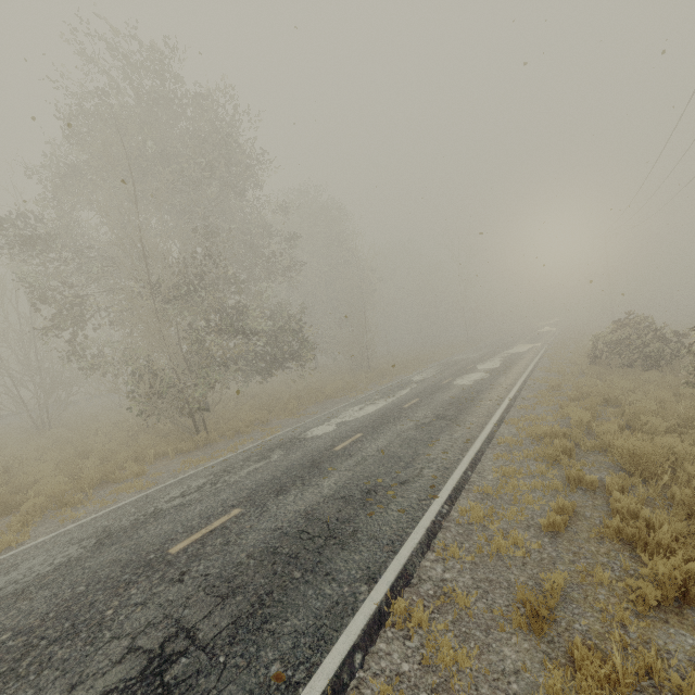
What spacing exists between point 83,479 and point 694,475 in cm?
1540

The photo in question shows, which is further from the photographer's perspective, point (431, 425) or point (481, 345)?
point (481, 345)

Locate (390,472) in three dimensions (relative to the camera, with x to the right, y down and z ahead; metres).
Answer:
(1.01, 2.95, 8.16)

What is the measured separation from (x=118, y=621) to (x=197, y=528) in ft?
7.00

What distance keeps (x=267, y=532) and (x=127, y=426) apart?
1493cm

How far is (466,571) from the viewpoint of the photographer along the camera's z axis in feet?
16.4

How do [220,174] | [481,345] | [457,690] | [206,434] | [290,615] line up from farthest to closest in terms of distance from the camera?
[481,345] → [220,174] → [206,434] → [290,615] → [457,690]

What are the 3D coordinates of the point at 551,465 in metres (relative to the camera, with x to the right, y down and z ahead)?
(4.66, 2.70, 7.95)

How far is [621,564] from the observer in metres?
4.78

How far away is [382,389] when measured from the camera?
64.5 ft

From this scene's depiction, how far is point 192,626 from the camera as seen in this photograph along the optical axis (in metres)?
4.35

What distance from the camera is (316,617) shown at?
4309 mm

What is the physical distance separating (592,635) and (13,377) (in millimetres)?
27233

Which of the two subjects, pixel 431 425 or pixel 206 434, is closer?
pixel 431 425

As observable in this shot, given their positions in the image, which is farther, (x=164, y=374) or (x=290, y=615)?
(x=164, y=374)

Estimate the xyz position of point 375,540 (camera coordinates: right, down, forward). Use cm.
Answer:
(46, 317, 572)

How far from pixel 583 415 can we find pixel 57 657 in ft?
37.7

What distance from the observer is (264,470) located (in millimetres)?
9258

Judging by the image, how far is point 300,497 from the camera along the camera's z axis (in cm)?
740

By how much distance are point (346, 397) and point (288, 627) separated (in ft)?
50.2

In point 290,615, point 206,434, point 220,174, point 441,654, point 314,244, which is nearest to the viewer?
point 441,654

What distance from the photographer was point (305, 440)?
11.6 meters
